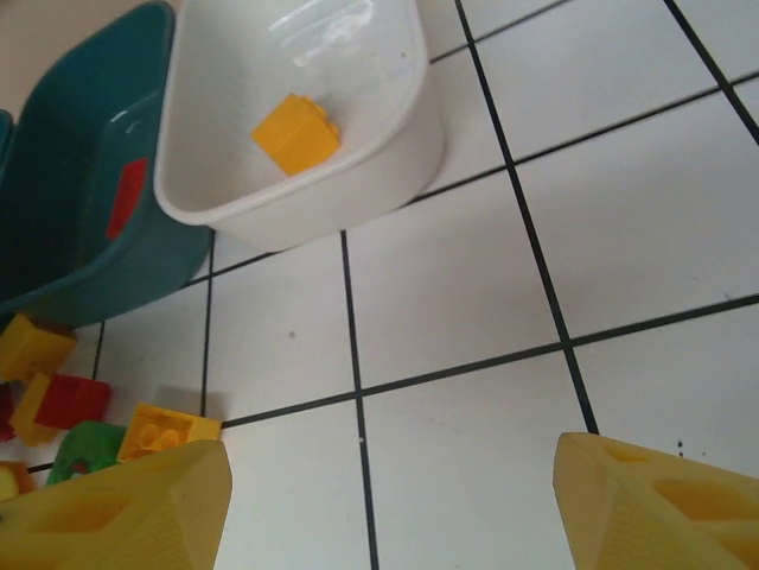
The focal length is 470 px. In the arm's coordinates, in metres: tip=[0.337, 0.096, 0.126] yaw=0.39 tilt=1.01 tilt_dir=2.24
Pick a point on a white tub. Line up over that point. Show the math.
White tub: pixel (297, 190)
Where the gripper would land: (509, 498)
Offset right in the picture ~ -0.066 m
Offset up in the picture ~ 0.131 m
Picture right, in the arm's axes = (cos(yaw), sin(yaw)) = (cos(0.39), sin(0.39)) = (0.925, 0.380)
Picture up, in the arm's axes = (-sin(yaw), cos(yaw)) = (-0.380, 0.925)
Move = offset right * picture right + offset up * picture up = -0.066 * (0.925, 0.380) + 0.131 * (-0.380, 0.925) = (-0.111, 0.096) m
Target = tip + move = (0.337, 0.096) + (-0.111, 0.096) = (0.226, 0.192) m
Length of the move = sqrt((-0.111)**2 + 0.096**2) = 0.147 m
Lined up before the move (within 0.02 m)? 0.147 >= 0.02, so no
